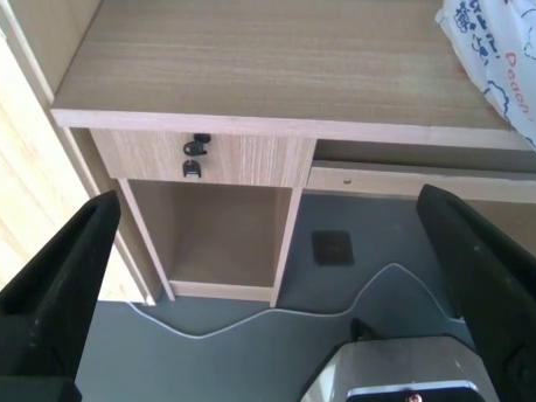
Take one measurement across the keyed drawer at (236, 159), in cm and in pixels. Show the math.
Actual size ≈ 27.8 cm
Edge pixels: (101, 154), (310, 162)
Size in pixels = √((310 - 101)² + (162 - 154)²) = 209 px
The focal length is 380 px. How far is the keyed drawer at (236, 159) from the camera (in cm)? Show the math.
Distance from the camera = focal length · actual size / size in pixels = 380 · 27.8 / 209 = 50.5 cm
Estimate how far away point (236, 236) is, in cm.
100.0
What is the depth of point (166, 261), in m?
0.88
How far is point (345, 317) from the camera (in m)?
1.00
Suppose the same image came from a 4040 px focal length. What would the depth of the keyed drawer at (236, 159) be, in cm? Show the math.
Distance from the camera = focal length · actual size / size in pixels = 4040 · 27.8 / 209 = 537.4 cm
